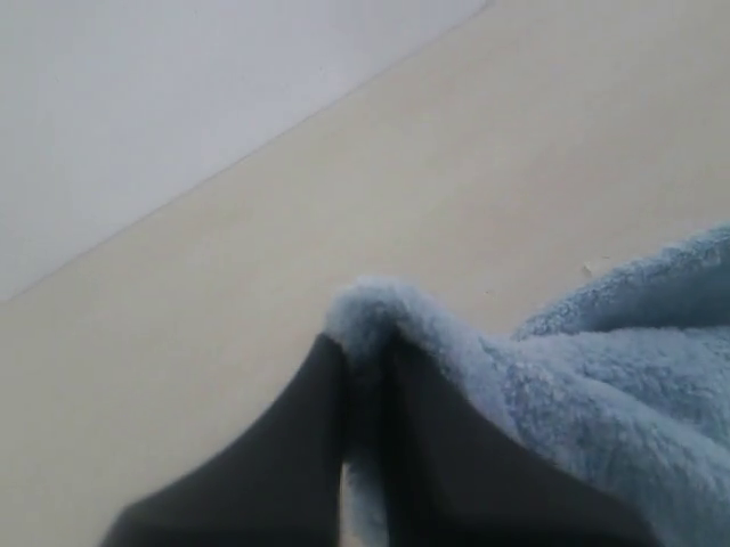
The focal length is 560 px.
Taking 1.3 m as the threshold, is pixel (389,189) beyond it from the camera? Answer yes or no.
no
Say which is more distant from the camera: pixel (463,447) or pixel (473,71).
pixel (473,71)
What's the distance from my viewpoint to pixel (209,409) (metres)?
around 0.479 m
